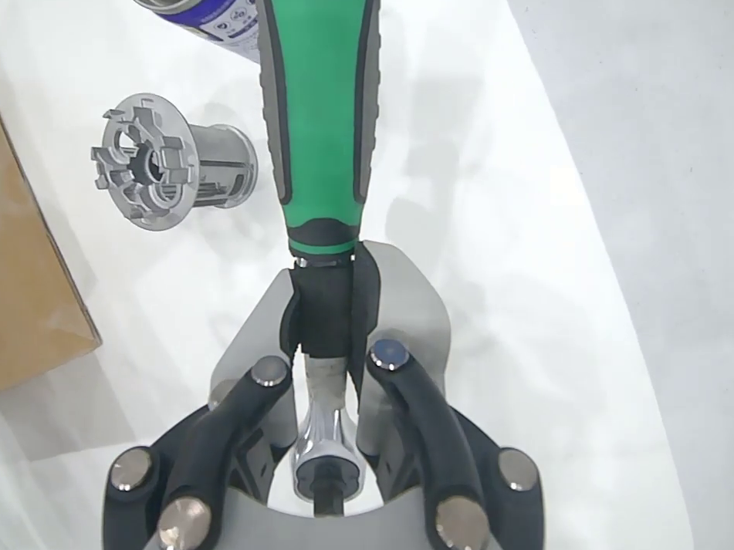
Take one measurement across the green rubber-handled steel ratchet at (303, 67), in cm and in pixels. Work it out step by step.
Real span: about 2.7 cm
Edges: (261, 69), (377, 66)
Apparent span = sqrt((377 - 261)^2 + (69 - 66)^2) = 116 px
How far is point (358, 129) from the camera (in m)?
0.090
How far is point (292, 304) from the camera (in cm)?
10.6
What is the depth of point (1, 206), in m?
0.259
